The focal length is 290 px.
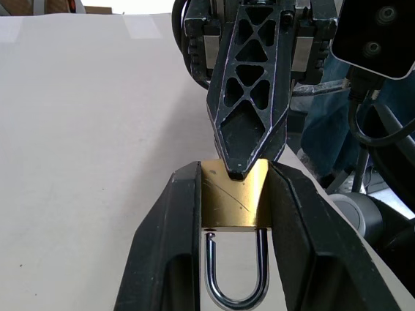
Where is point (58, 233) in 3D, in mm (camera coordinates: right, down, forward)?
(-115, 61, 218)

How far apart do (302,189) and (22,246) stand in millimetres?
217

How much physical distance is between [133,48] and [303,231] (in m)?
0.467

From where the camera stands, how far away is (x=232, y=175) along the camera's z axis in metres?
0.087

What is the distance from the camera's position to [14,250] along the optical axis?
20.5cm

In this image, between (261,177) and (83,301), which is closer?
(261,177)

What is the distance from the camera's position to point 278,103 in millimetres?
95

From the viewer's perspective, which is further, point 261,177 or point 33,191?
point 33,191

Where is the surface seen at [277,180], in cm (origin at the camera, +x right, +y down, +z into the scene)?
(2.0, 0.7, 8.2)

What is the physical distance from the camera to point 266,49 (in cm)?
10.2

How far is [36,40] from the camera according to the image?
45.5 centimetres

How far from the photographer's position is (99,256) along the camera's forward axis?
20.9cm

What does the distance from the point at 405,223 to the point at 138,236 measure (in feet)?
1.422

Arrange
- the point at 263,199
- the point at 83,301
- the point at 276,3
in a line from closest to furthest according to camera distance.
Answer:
the point at 263,199 < the point at 276,3 < the point at 83,301

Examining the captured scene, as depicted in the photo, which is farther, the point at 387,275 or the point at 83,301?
the point at 387,275

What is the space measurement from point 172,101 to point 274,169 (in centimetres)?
29.3

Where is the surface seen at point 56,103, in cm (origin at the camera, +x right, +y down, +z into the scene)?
(-18.0, -6.2, 33.9)

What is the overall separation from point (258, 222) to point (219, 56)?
60mm

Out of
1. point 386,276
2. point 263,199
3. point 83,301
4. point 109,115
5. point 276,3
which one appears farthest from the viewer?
point 109,115

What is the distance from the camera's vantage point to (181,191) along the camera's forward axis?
76mm

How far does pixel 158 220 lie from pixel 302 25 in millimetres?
95

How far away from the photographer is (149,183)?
0.264 metres

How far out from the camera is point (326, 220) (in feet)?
0.218
